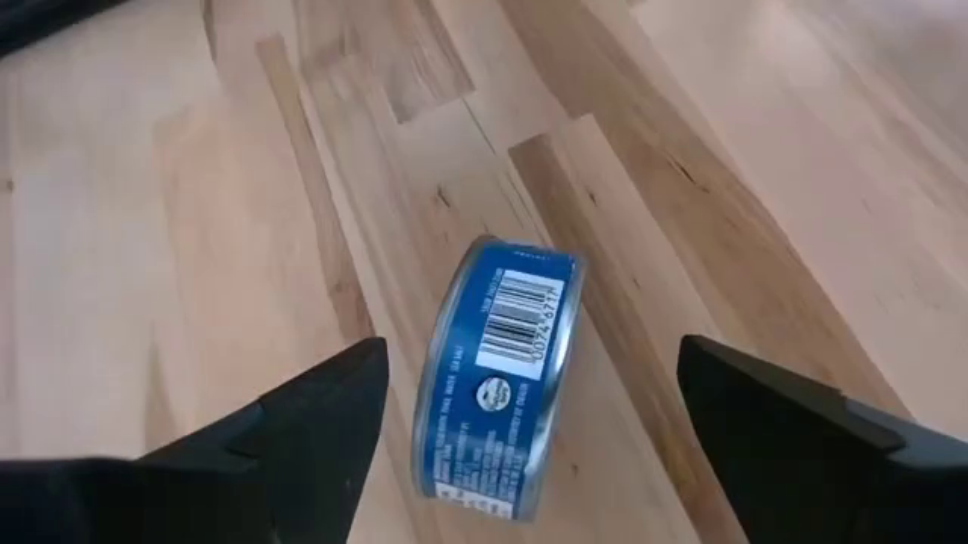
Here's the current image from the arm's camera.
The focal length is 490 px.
depth of the blue-labelled salmon can
Measure in meters. Digits only.
0.121

From the jaws, how far left or right is the blue-labelled salmon can? Measure in meters. Digits only. Positive means right.
-0.010

